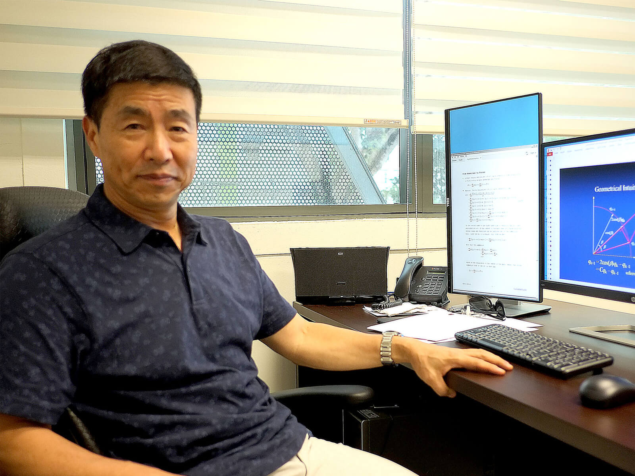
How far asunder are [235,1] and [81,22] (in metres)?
0.57

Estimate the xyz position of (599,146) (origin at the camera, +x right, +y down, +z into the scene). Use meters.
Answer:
(0.71, -0.23, 1.29)

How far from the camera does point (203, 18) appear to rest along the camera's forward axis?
195 centimetres

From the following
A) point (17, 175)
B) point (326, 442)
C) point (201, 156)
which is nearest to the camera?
point (326, 442)

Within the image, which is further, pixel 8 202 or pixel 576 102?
pixel 576 102

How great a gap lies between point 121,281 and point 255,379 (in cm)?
37

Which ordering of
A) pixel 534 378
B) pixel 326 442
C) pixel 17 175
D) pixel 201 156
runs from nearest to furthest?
1. pixel 534 378
2. pixel 326 442
3. pixel 17 175
4. pixel 201 156

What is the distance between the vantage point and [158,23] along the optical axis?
190 cm

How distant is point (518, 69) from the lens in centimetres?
240

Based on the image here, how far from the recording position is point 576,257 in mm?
1373

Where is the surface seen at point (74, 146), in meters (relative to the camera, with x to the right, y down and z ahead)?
(-0.93, -0.35, 1.97)

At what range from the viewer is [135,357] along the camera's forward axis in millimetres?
911

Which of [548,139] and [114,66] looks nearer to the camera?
[114,66]

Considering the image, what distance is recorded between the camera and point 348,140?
2.42 m

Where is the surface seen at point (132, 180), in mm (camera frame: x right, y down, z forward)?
(-365, -113, 1012)

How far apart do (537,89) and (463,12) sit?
505 mm

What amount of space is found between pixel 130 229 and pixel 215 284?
0.20 m

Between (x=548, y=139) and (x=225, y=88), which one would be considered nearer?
(x=225, y=88)

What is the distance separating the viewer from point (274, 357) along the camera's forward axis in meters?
2.05

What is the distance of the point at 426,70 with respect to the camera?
7.39ft

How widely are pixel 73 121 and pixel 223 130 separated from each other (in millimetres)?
590

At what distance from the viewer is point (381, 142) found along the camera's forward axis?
2.46m

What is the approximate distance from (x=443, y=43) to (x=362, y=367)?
63.6 inches
